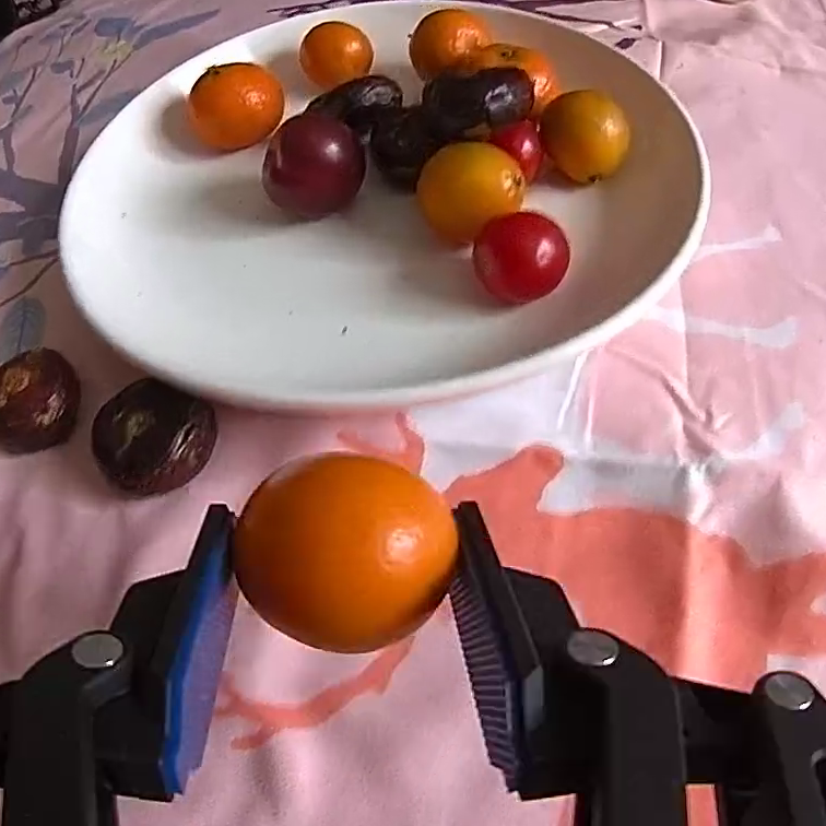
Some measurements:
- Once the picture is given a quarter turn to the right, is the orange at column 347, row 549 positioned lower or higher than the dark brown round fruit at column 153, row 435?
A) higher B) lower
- B
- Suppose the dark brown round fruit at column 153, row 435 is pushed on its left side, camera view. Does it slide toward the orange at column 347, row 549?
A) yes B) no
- A
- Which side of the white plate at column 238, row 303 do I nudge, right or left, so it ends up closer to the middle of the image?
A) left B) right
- A
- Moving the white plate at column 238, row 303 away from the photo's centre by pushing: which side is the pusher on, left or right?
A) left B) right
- B
